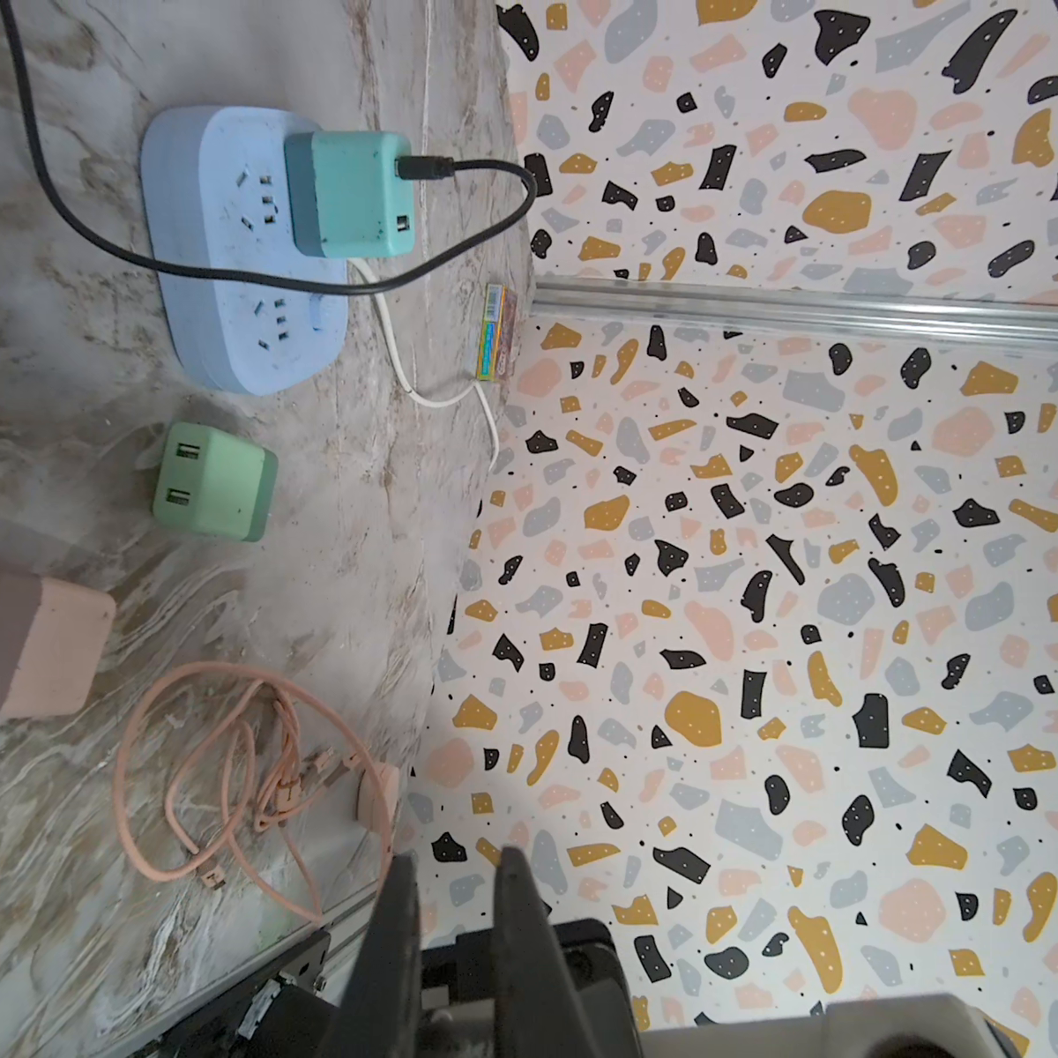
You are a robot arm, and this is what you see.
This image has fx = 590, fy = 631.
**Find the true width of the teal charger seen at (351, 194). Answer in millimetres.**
51 millimetres

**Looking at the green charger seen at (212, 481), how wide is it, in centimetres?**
4.8 centimetres

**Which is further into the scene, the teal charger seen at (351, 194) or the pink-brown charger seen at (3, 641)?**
the teal charger

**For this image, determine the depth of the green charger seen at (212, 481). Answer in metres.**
0.240 metres

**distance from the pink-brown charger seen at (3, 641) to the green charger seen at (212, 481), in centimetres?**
9.2 centimetres

